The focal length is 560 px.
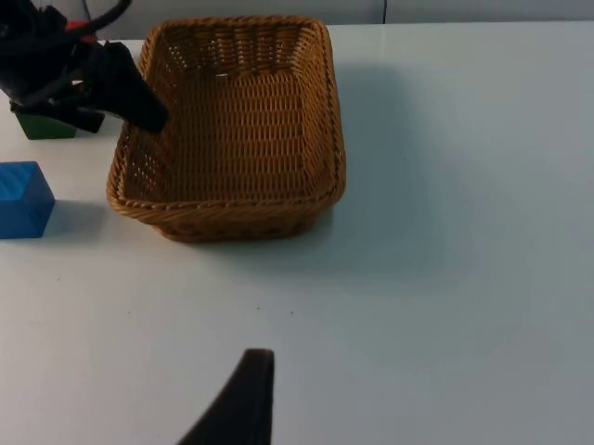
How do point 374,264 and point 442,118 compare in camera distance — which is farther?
point 442,118

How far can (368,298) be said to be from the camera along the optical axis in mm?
466

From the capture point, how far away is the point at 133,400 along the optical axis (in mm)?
414

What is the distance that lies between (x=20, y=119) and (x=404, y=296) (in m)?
0.430

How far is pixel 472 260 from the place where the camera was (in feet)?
1.606

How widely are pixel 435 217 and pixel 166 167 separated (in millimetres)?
263

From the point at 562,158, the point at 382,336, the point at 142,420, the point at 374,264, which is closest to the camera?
the point at 142,420

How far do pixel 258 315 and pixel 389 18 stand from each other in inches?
20.07

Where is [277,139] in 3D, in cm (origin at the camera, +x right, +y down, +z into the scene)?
(-2.0, -10.3, 58.7)

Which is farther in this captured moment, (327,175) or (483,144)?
(483,144)

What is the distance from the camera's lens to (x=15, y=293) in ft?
1.577

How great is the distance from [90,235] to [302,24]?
32.3cm

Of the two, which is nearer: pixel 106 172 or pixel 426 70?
pixel 106 172

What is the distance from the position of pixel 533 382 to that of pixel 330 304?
0.160 meters

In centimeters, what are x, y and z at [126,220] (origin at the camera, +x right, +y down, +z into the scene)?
(-15.9, -1.7, 53.2)

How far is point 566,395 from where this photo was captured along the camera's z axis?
407 millimetres

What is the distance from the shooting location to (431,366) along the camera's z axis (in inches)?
16.72

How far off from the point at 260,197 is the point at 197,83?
203 mm

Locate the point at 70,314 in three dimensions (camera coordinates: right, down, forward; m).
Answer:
(-0.184, 0.062, 0.464)

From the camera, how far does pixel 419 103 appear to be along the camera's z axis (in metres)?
0.638

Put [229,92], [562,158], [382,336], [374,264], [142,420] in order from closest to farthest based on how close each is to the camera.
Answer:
[142,420], [382,336], [374,264], [562,158], [229,92]

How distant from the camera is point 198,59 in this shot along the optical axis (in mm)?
654

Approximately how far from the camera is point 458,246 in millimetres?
500
